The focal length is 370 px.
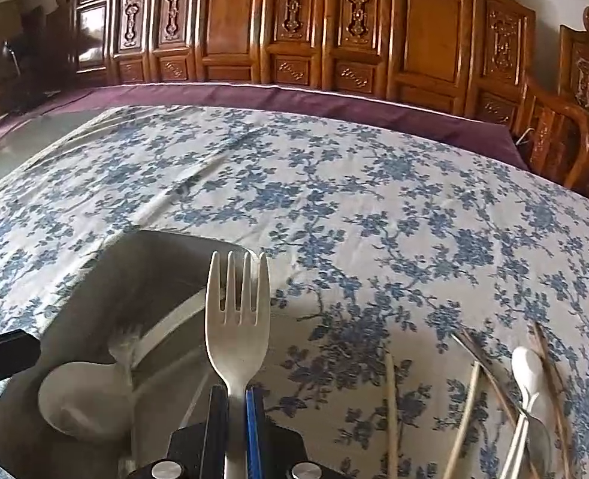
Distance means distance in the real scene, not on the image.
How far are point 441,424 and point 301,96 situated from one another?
1068 mm

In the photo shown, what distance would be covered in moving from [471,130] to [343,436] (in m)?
1.028

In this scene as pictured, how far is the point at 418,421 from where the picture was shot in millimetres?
220

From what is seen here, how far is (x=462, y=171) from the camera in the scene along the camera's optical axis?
517 mm

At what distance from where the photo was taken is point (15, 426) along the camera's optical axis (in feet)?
0.511

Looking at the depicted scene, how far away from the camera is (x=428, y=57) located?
1058mm

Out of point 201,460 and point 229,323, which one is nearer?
point 201,460

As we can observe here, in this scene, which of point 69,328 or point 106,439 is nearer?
point 106,439

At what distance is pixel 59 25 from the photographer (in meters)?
1.369

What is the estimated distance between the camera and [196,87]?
123.5 centimetres

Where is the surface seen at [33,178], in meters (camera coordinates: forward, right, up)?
(0.492, -0.417, 0.121)

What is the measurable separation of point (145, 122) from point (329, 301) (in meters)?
0.527

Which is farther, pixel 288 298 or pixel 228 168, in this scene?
pixel 228 168

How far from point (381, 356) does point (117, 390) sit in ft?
0.623

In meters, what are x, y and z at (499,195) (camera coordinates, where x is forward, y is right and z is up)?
(0.474, 0.296, 0.075)

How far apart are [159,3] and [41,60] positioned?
0.751 metres

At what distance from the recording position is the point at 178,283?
297 mm

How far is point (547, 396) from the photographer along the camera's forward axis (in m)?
0.233

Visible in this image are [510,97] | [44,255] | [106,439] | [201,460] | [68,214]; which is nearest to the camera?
[201,460]

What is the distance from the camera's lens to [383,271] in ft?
1.097

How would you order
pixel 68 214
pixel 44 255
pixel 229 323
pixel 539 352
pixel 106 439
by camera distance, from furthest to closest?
pixel 68 214, pixel 44 255, pixel 539 352, pixel 106 439, pixel 229 323

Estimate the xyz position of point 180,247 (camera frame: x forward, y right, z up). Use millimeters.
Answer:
(281, -89, -5)

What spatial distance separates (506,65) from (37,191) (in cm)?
130.6
